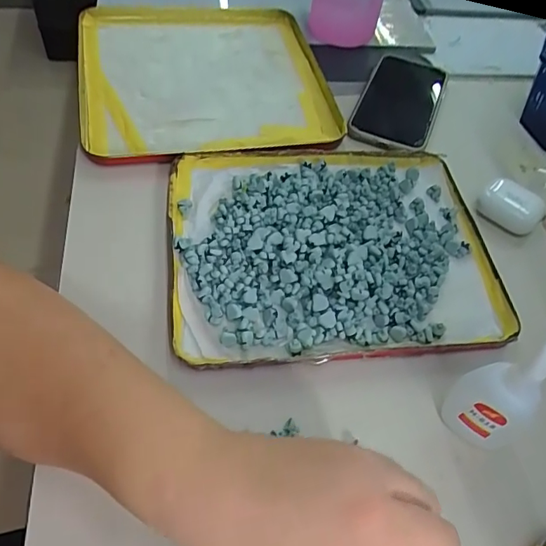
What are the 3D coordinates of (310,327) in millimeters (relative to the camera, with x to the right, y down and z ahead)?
(25, 38, 341)

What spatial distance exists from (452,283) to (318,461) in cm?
22.2

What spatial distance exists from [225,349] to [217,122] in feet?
0.828

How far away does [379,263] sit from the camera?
37.9 centimetres

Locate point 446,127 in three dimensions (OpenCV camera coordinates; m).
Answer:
(0.176, -0.147, 0.506)

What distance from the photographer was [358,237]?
1.284ft

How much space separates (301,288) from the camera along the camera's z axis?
1.185ft

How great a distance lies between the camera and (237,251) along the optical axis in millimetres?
376

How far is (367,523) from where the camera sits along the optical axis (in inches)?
7.63

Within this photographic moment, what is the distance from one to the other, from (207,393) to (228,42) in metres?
0.423

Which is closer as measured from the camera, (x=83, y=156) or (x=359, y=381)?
(x=359, y=381)

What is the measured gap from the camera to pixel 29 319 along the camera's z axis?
0.871 feet

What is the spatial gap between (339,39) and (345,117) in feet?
0.525

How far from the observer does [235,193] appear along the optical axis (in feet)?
1.362

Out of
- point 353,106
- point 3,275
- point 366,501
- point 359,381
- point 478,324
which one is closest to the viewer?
point 366,501

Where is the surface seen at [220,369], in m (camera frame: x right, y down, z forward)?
(-0.034, 0.063, 0.325)

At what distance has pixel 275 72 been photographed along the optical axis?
50.7 centimetres

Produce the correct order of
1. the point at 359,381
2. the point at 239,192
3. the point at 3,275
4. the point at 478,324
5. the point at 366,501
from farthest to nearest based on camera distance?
the point at 239,192 > the point at 478,324 > the point at 359,381 > the point at 3,275 > the point at 366,501

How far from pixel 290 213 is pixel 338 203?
0.131ft

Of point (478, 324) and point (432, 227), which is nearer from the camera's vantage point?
point (478, 324)

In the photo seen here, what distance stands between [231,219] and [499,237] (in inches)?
9.34

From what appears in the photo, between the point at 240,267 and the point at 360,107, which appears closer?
the point at 240,267

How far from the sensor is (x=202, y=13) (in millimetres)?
593
